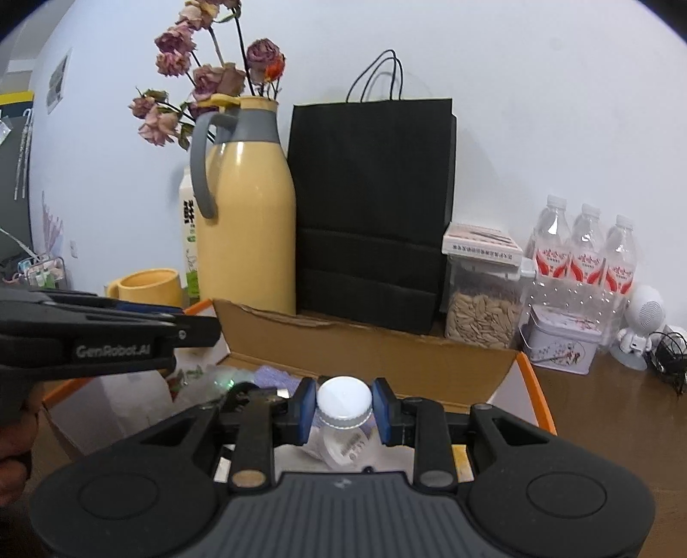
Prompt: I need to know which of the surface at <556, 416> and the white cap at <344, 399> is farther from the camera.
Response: surface at <556, 416>

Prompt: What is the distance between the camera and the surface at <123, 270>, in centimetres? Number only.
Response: 92.4

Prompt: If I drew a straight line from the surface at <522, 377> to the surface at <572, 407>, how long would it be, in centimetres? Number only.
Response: 13.6

